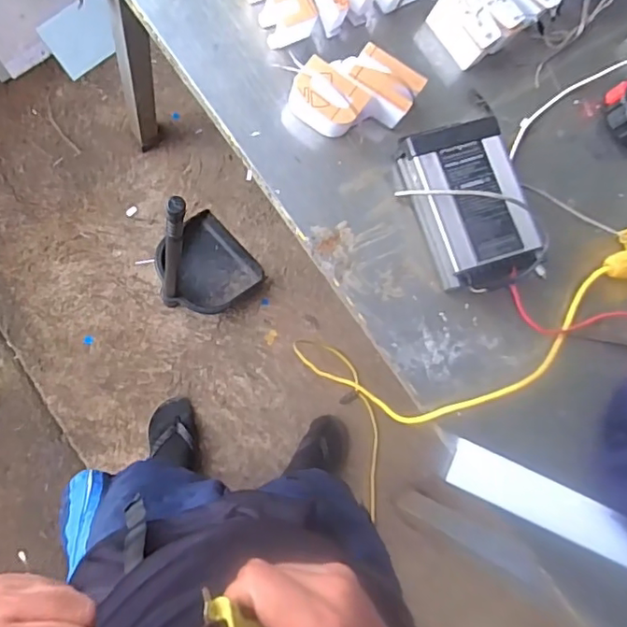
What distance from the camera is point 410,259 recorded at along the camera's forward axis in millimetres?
690

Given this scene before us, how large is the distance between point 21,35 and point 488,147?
1.245 m

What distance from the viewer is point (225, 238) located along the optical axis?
1.389 m

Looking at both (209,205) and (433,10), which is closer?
(433,10)

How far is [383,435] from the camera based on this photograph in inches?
55.94

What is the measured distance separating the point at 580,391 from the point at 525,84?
1.259ft

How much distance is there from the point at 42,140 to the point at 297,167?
0.987 meters

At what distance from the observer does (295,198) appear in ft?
2.214

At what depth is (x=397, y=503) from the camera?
1.437m

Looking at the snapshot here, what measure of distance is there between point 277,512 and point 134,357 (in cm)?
89.4

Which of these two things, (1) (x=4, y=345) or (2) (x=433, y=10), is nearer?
(2) (x=433, y=10)

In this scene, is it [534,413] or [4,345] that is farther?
[4,345]

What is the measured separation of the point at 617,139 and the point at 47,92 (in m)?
1.277

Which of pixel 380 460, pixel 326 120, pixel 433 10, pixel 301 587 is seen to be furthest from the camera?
pixel 380 460

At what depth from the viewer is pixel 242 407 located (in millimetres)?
1369

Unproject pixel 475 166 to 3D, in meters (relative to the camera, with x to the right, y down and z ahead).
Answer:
(0.178, -0.169, 0.670)

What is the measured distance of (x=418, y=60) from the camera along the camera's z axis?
2.534 ft

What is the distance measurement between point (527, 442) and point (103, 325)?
98.6 centimetres

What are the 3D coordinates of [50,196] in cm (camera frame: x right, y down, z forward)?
(-66.4, -29.6, 133.8)

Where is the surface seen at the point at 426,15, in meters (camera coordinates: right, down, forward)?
(0.144, -0.393, 0.749)

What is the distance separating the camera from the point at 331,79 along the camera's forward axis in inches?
25.32

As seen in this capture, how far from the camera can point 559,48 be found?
77.9 centimetres

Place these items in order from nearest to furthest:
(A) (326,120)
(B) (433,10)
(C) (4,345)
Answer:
(A) (326,120), (B) (433,10), (C) (4,345)
